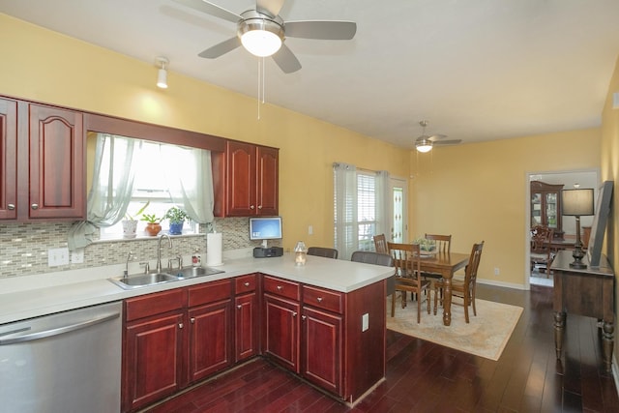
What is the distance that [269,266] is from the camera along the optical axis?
9.32 ft

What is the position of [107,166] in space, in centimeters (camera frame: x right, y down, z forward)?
(-166, -33, 246)

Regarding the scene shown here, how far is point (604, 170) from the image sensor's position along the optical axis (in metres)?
3.94

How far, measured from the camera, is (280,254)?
3.38 meters

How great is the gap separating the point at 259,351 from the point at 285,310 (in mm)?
588

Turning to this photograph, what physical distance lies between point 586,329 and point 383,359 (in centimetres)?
288

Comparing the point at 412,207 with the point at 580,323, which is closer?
the point at 580,323

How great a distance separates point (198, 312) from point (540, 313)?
4439mm

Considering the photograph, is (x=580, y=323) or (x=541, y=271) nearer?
(x=580, y=323)

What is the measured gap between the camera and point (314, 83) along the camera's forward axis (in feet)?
10.1

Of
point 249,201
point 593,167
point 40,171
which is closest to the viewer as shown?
point 40,171

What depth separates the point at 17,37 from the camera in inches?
81.3

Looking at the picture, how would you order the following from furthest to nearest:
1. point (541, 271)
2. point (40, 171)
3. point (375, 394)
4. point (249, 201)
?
point (541, 271) > point (249, 201) > point (375, 394) > point (40, 171)

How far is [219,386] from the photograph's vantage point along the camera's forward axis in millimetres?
2436

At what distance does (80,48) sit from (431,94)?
3.31 metres

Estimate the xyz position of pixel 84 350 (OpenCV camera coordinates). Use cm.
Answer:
(-138, 89, 183)

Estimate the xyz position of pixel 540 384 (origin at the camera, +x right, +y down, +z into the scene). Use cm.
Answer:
(190, 147, 246)

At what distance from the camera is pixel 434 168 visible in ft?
20.8

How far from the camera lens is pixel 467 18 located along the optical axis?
2012 mm

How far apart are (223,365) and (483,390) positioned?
7.01ft

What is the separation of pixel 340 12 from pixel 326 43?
36 centimetres

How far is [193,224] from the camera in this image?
3.06 m

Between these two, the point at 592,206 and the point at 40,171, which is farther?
the point at 592,206
